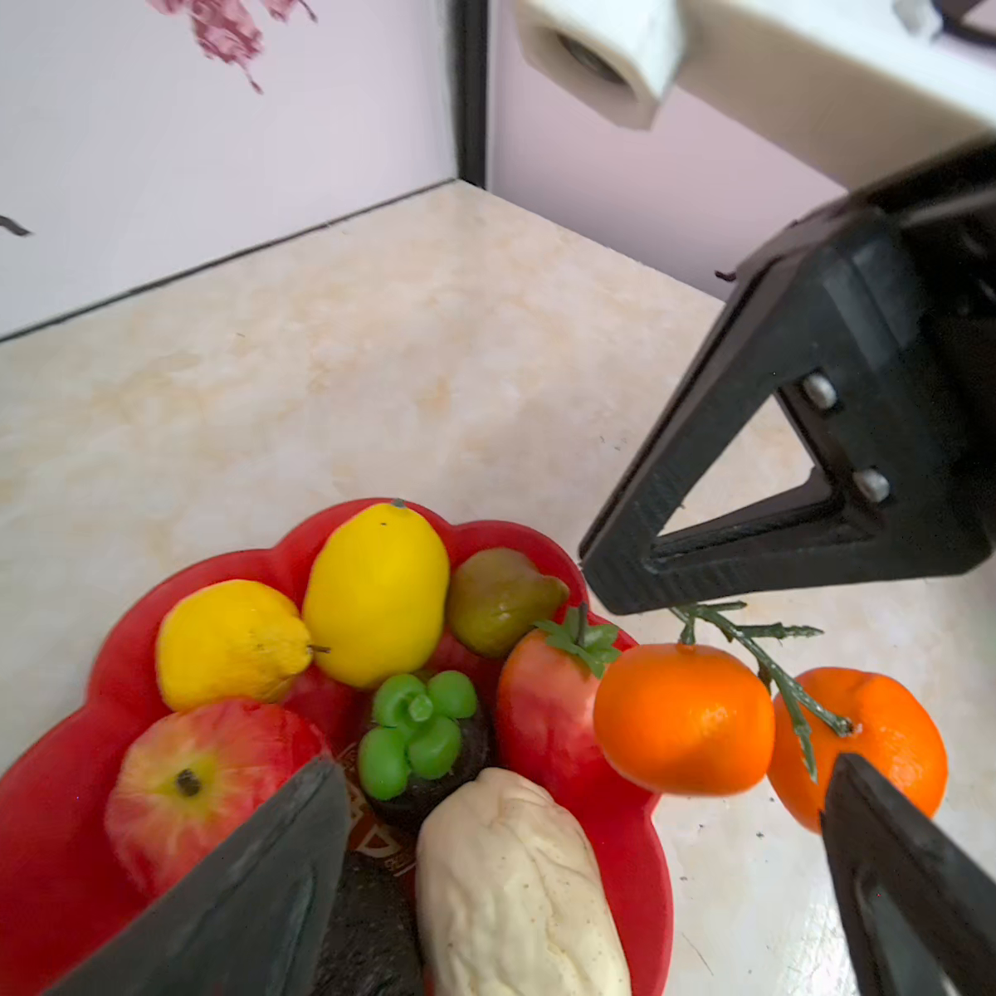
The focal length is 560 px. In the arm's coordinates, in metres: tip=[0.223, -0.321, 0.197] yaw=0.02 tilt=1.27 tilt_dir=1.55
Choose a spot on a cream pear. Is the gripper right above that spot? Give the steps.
Cream pear: at (515, 871)
Spot straight below the gripper: (530, 930)
Error right in the image ~ -0.006 m
Error up in the image ~ 0.014 m
Image right, in the arm's axes = (cos(yaw), sin(yaw)) = (cos(0.02), sin(0.02)) = (1.000, 0.020)
Image up, in the arm's axes = (-sin(yaw), cos(yaw)) = (-0.020, 1.000)
Move = error right * image right + error up * image up = -0.006 * (1.000, 0.020) + 0.014 * (-0.020, 1.000) = (-0.006, 0.014) m
Target = tip + move = (0.223, -0.321) + (-0.006, 0.014) = (0.217, -0.307) m
Distance to move = sqrt((-0.006)**2 + 0.014**2) = 0.015 m
Lined up (within 0.02 m)? 0.015 < 0.02, so yes
